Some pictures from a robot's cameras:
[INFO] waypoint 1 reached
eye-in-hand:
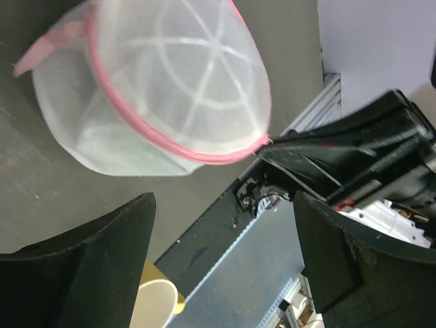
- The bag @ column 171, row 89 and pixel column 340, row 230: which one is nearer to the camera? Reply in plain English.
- That would be pixel column 340, row 230.
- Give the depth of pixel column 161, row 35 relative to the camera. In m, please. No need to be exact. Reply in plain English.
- Approximately 0.18 meters.
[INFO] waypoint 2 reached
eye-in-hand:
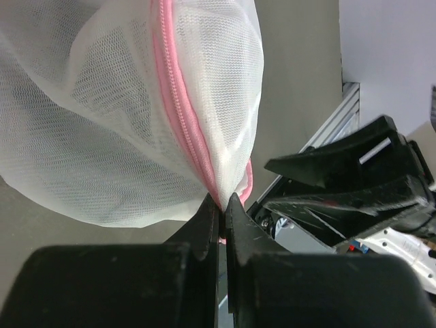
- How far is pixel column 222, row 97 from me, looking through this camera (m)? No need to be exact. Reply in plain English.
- Depth: 0.13 meters.
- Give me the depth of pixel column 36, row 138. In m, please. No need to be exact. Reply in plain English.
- 0.17 meters.
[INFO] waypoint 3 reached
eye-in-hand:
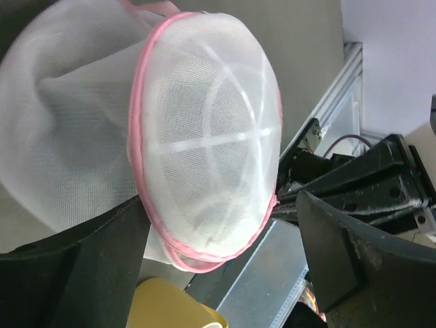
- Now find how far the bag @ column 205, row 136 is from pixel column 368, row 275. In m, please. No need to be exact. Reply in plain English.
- Around 0.09 meters, point to point.
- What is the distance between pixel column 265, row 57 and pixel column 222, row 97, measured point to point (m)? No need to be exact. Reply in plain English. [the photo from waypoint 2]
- They're about 0.28 meters apart.
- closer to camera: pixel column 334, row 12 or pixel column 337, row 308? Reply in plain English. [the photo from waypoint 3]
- Pixel column 337, row 308 sits closer.
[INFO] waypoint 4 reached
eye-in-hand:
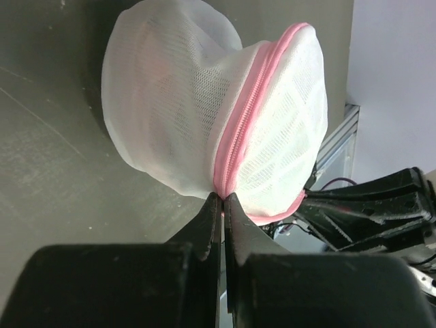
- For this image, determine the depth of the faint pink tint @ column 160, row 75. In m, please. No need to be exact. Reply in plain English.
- Roughly 0.16 meters.
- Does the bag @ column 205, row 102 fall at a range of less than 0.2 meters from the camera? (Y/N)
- Y
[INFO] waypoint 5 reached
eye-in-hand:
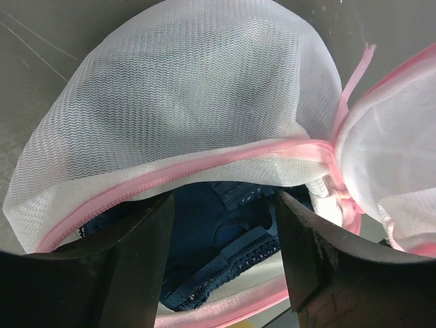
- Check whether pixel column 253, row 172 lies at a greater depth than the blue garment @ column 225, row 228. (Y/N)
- N
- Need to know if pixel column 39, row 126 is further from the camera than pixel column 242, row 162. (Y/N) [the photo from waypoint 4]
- Y
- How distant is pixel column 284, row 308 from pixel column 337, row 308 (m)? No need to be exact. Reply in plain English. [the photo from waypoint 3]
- roughly 0.81 meters
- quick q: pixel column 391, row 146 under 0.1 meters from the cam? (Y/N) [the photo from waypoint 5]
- N
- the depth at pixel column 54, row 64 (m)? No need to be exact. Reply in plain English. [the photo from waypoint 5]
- About 0.16 meters from the camera.
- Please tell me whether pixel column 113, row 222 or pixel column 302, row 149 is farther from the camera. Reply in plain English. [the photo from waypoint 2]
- Pixel column 302, row 149 is further away.
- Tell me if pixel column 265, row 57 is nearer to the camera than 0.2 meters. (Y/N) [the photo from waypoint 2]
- N
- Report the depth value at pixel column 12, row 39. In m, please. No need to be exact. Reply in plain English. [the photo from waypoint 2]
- About 0.17 meters.
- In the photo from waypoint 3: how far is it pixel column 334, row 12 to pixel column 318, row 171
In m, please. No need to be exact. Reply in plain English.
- 0.27 meters
